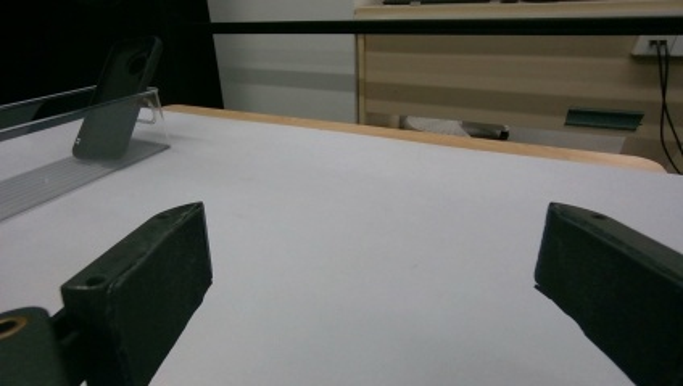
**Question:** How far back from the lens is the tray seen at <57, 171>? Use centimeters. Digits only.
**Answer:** 33.3

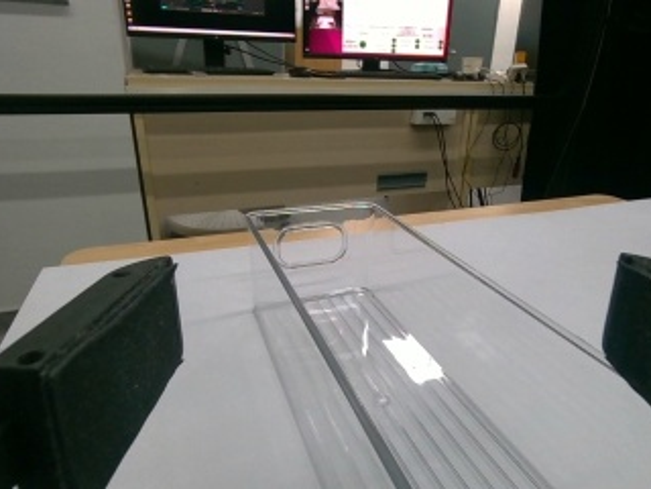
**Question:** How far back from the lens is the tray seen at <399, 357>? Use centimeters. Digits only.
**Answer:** 27.8

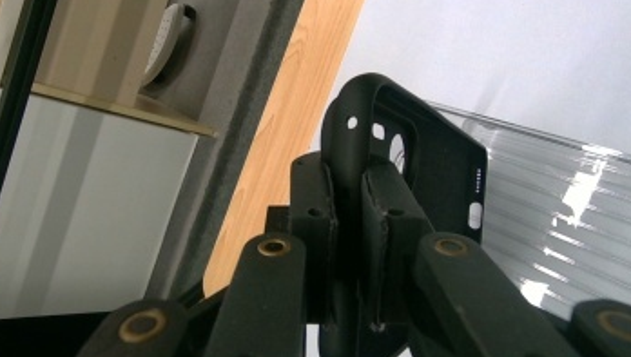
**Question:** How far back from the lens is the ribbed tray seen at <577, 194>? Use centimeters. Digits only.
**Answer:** 21.6

